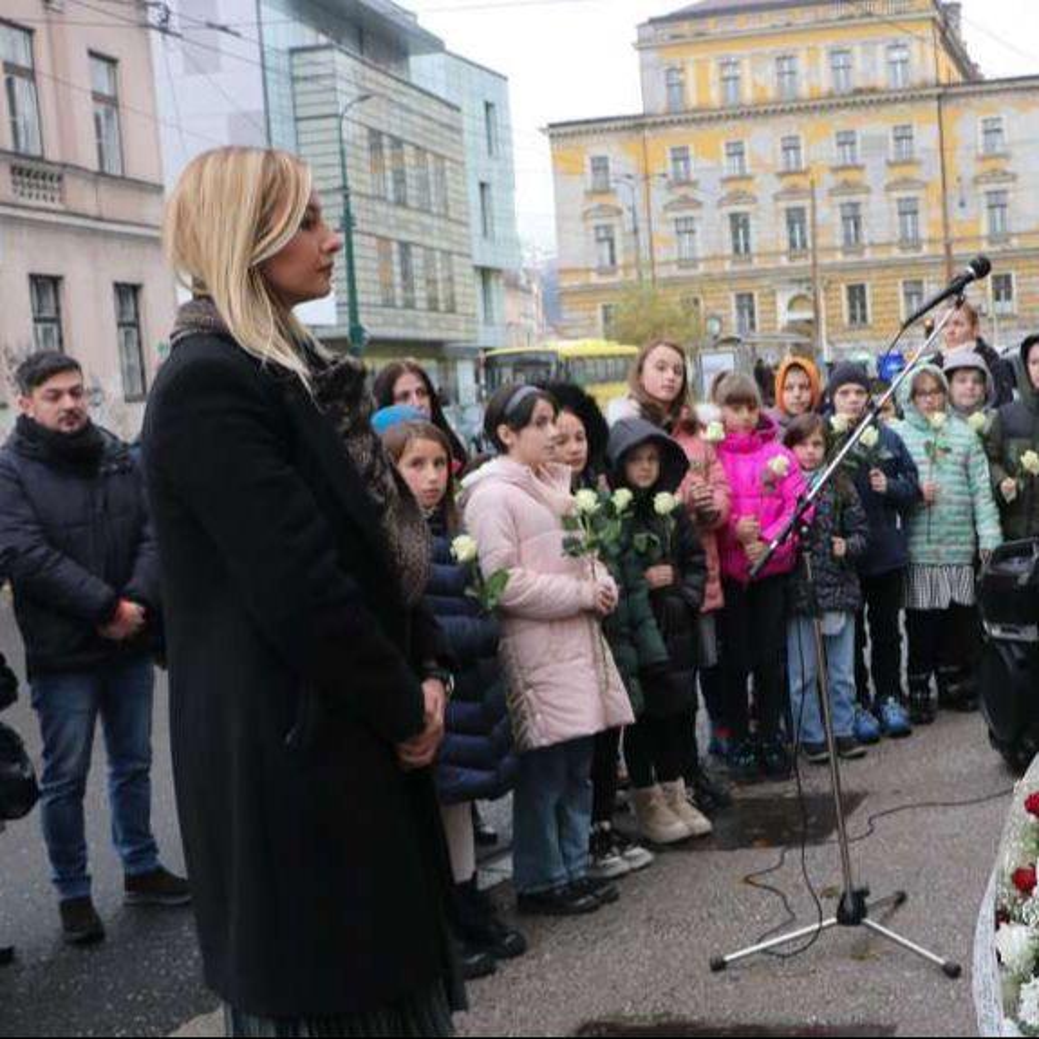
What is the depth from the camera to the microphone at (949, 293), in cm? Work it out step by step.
Edge pixels: (902, 327), (990, 261)
Actual size across the view ~ 31.9 cm
Size in pixels = sqrt((990 - 902)**2 + (327 - 261)**2) = 110 px
Focal length ~ 1530 px
Distance from the camera = focal length * actual size / size in pixels = 1530 * 31.9 / 110 = 443.7 cm
